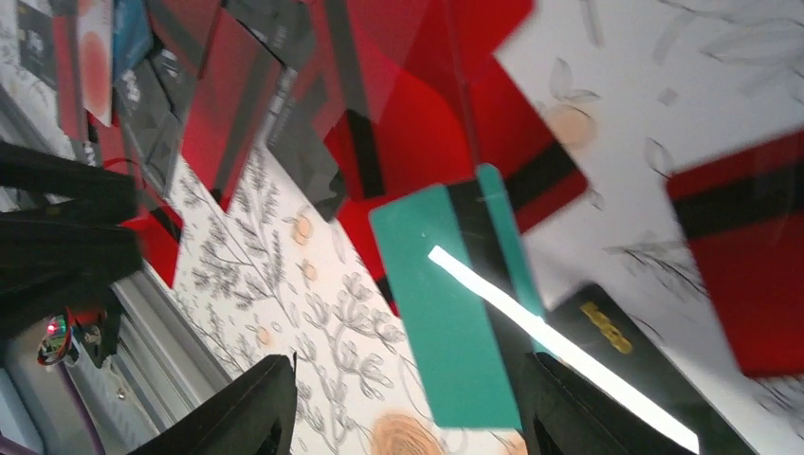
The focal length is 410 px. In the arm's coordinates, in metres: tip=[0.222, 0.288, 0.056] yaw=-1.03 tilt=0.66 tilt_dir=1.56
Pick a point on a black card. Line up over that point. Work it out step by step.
Black card: pixel (587, 318)
Going straight down, the gripper lands at: (491, 319)
Gap right in the picture ≈ 0.029 m
Gap up in the picture ≈ 0.006 m
Picture right, in the arm's axes = (cos(yaw), sin(yaw)) = (cos(-1.03), sin(-1.03)) = (0.515, -0.857)
Picture up, in the arm's axes = (-sin(yaw), cos(yaw)) = (0.857, 0.515)
Move = gap right * picture right + gap up * picture up = 0.029 * (0.515, -0.857) + 0.006 * (0.857, 0.515) = (0.020, -0.022) m
Goal = tip + move = (0.222, 0.288) + (0.020, -0.022) = (0.242, 0.266) m
Length of the move = sqrt(0.020^2 + (-0.022)^2) = 0.030 m
Lined up before moving (within 0.02 m)? 0.030 >= 0.02, so no
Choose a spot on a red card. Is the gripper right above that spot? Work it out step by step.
Red card: pixel (738, 196)
Going straight down, the gripper lands at: (491, 319)
Gap right in the picture ≈ 0.061 m
Gap up in the picture ≈ 0.041 m
Picture right, in the arm's axes = (cos(yaw), sin(yaw)) = (cos(-1.03), sin(-1.03)) = (0.515, -0.857)
Picture up, in the arm's axes = (-sin(yaw), cos(yaw)) = (0.857, 0.515)
Move = gap right * picture right + gap up * picture up = 0.061 * (0.515, -0.857) + 0.041 * (0.857, 0.515) = (0.067, -0.031) m
Goal = tip + move = (0.222, 0.288) + (0.067, -0.031) = (0.289, 0.257) m
Length of the move = sqrt(0.067^2 + (-0.031)^2) = 0.074 m
Lined up (within 0.02 m)? 0.074 >= 0.02, so no
